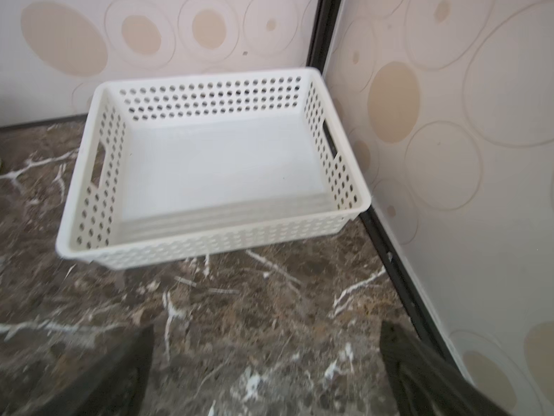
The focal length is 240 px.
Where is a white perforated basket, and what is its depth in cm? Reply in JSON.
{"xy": [213, 166], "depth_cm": 38.5}
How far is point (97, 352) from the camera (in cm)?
26.7
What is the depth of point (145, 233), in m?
0.329
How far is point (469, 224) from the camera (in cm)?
27.3
